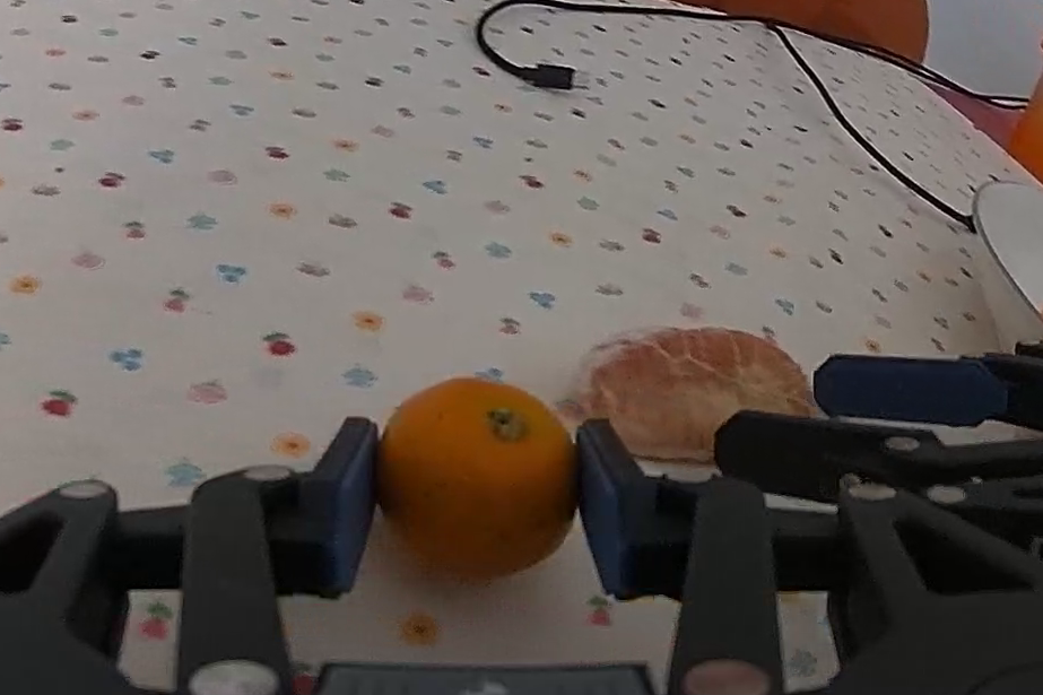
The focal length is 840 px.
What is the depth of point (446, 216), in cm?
26.8
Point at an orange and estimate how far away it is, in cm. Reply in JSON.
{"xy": [476, 461], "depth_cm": 13.2}
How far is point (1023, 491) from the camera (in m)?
0.125
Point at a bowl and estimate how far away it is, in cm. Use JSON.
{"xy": [1034, 246], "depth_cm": 35.0}
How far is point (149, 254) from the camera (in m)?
0.214
